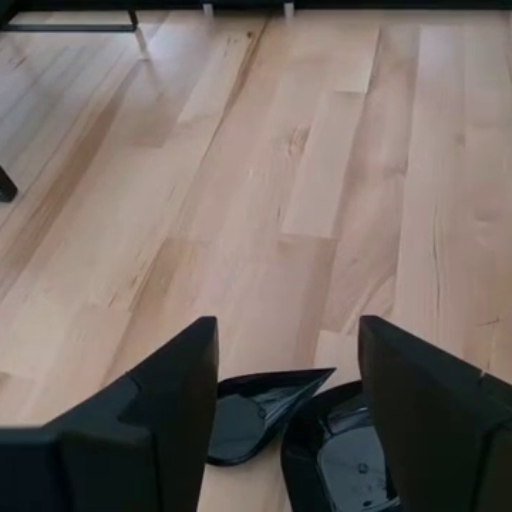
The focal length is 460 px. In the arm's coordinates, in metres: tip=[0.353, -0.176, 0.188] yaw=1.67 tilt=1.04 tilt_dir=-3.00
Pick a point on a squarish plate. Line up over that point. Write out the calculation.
Squarish plate: at (344, 462)
Spot straight below the gripper: (293, 511)
Error right in the image ~ 0.029 m
Error up in the image ~ 0.018 m
Image right, in the arm's axes = (cos(yaw), sin(yaw)) = (cos(1.67), sin(1.67)) = (-0.099, 0.995)
Image up, in the arm's axes = (-sin(yaw), cos(yaw)) = (-0.995, -0.099)
Move = error right * image right + error up * image up = 0.029 * (-0.099, 0.995) + 0.018 * (-0.995, -0.099) = (-0.021, 0.027) m
Target = tip + move = (0.353, -0.176) + (-0.021, 0.027) = (0.332, -0.149) m
Length of the move = sqrt((-0.021)**2 + 0.027**2) = 0.034 m
Lined up already (within 0.02 m)? 0.034 >= 0.02, so no
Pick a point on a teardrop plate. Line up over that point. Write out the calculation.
Teardrop plate: at (260, 413)
Spot straight below the gripper: (293, 511)
Error right in the image ~ -0.017 m
Error up in the image ~ 0.053 m
Image right, in the arm's axes = (cos(yaw), sin(yaw)) = (cos(1.67), sin(1.67)) = (-0.099, 0.995)
Image up, in the arm's axes = (-sin(yaw), cos(yaw)) = (-0.995, -0.099)
Move = error right * image right + error up * image up = -0.017 * (-0.099, 0.995) + 0.053 * (-0.995, -0.099) = (-0.051, -0.022) m
Target = tip + move = (0.353, -0.176) + (-0.051, -0.022) = (0.302, -0.198) m
Length of the move = sqrt((-0.051)**2 + (-0.022)**2) = 0.056 m
Lined up already (within 0.02 m)? 0.056 >= 0.02, so no
